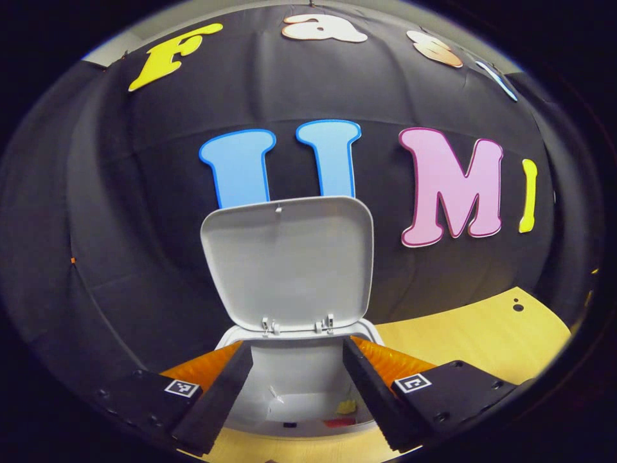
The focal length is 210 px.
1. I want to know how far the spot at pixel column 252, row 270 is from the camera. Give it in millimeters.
I'd estimate 233 mm.
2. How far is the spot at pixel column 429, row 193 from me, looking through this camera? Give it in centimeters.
Roughly 40.0 cm from the viewpoint.
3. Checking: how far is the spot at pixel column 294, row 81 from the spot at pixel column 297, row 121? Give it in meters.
approx 0.121 m
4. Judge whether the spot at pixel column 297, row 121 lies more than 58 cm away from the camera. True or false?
false
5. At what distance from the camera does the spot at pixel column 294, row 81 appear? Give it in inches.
Roughly 13.2 in from the viewpoint.
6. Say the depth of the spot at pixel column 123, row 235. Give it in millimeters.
It's 397 mm away.
